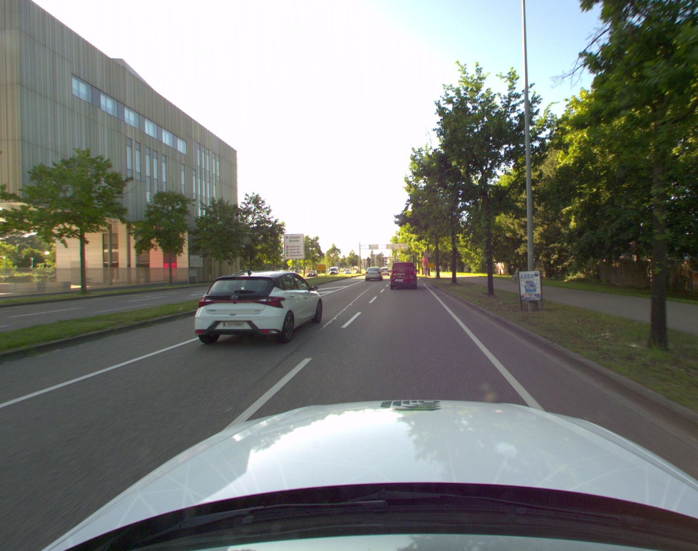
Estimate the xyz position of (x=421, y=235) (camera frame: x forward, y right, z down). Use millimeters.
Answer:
(43474, 9139, -4867)

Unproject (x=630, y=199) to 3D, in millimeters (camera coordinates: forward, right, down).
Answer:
(11846, 10456, -2759)

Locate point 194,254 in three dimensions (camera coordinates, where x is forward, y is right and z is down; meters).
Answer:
(55.56, -21.36, -3.06)

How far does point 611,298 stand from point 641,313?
10.9 ft

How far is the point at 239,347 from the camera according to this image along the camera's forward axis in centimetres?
725

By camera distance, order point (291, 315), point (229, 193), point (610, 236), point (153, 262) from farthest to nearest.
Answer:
point (229, 193), point (153, 262), point (610, 236), point (291, 315)

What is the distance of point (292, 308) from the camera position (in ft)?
25.5

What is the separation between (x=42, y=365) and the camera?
663cm

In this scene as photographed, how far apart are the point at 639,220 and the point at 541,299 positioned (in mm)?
4385

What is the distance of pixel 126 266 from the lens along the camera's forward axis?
147ft

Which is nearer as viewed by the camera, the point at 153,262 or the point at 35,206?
the point at 35,206

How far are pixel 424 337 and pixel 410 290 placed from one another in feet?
45.5

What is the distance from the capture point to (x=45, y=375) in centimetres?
597

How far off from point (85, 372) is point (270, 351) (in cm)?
253

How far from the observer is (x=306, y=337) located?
26.4ft

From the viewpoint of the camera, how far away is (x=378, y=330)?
854 cm

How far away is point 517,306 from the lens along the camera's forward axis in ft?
35.7

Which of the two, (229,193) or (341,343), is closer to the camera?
(341,343)

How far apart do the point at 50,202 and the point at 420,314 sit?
28669 millimetres

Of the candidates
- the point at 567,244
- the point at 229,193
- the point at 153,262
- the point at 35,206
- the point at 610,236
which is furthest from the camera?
the point at 229,193

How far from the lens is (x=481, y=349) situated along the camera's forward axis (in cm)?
630

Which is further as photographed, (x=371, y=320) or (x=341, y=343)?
(x=371, y=320)

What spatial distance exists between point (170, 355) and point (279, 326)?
1.81 meters
